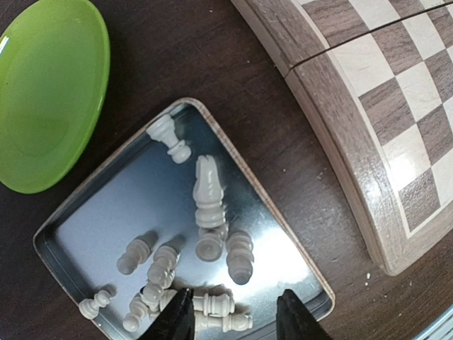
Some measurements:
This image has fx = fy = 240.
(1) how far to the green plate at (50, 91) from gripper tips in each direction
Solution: 5.3 inches to the left, 3.5 inches up, 3.2 inches forward
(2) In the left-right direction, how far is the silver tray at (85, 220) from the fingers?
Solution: 4.2 inches to the left
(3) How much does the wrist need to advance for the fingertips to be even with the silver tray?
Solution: 2.2 inches
